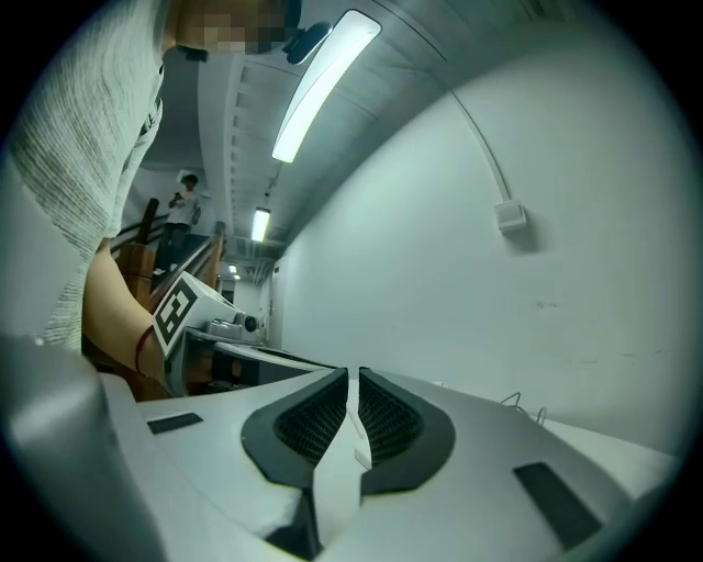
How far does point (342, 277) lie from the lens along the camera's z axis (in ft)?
3.82

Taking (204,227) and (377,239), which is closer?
(377,239)

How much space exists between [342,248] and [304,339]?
1017 mm

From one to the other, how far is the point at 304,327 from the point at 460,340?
1479mm

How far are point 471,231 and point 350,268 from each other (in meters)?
0.74

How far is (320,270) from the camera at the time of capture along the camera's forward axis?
1490 mm

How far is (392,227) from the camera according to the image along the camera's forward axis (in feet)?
2.65

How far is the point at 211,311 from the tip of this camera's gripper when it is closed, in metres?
0.12

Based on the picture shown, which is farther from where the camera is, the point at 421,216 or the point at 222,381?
the point at 421,216

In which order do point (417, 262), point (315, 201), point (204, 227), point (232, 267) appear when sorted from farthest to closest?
point (232, 267) → point (204, 227) → point (315, 201) → point (417, 262)

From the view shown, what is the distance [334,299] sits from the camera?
1214mm

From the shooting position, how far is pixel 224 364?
0.331ft

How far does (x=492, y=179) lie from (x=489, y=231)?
0.631ft

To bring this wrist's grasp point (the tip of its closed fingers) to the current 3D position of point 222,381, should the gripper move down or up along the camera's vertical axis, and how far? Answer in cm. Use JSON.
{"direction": "down", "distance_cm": 2.4}

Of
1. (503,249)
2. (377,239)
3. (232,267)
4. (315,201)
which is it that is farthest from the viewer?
(232,267)

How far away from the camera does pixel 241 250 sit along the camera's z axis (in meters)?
3.46

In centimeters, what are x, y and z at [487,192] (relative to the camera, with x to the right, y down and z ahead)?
(46.2, -30.8, 43.1)

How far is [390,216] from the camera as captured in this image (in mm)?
829

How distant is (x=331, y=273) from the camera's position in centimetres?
130.8

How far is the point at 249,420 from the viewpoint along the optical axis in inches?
1.72

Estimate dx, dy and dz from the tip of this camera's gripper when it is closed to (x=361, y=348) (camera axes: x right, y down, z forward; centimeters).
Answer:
(6.4, 31.7, 78.6)

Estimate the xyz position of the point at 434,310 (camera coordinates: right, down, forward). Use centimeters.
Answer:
(30.9, 10.3, 57.8)

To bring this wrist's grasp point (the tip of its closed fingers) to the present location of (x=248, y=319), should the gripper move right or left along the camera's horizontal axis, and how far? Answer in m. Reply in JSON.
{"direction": "left", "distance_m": 0.110}

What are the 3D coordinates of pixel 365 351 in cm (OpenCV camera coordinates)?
(7.4, 38.1, 87.1)

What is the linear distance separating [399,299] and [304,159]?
5.767 ft

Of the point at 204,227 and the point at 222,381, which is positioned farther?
the point at 204,227

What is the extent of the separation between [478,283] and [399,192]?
1.962 ft
